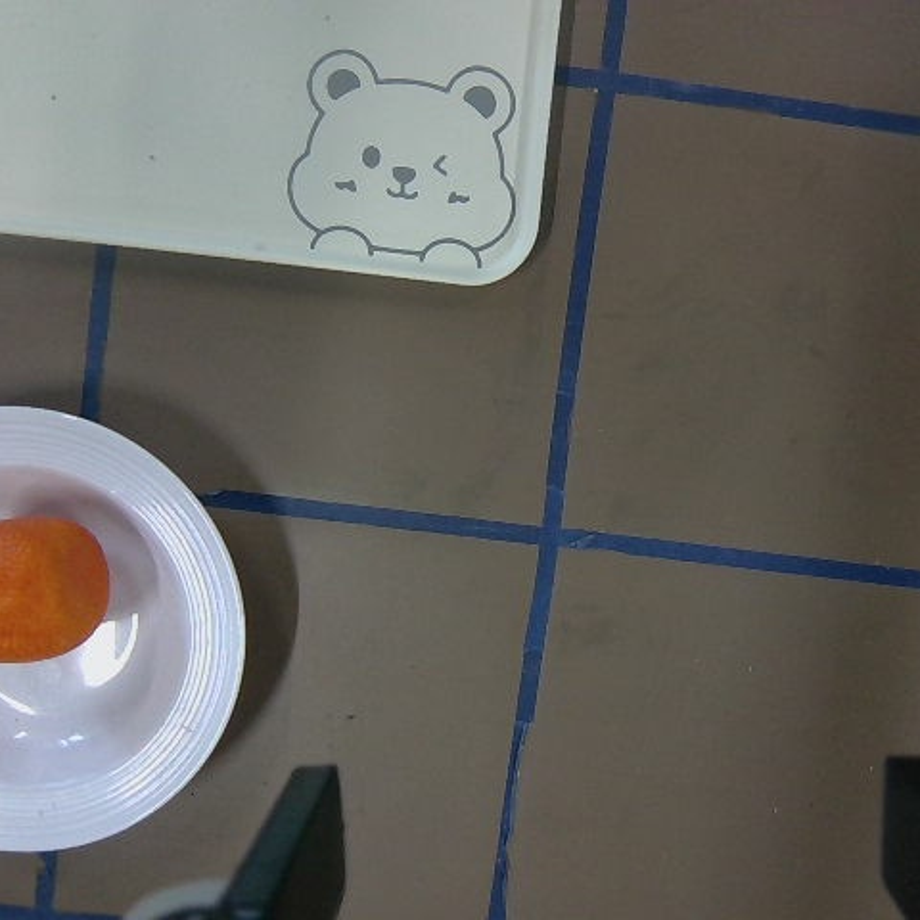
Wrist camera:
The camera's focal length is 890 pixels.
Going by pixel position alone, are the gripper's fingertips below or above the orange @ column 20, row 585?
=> The gripper's fingertips appear below the orange @ column 20, row 585 in the photo.
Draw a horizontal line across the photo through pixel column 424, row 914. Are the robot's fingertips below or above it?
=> In the photo, the robot's fingertips are above pixel column 424, row 914.
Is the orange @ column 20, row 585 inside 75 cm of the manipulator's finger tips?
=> yes
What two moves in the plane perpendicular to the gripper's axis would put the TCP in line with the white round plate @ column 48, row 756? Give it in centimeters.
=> The gripper should go 27.1 cm left and 12.5 cm down.
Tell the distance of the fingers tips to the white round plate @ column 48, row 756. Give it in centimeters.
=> The white round plate @ column 48, row 756 is 41.9 cm away.
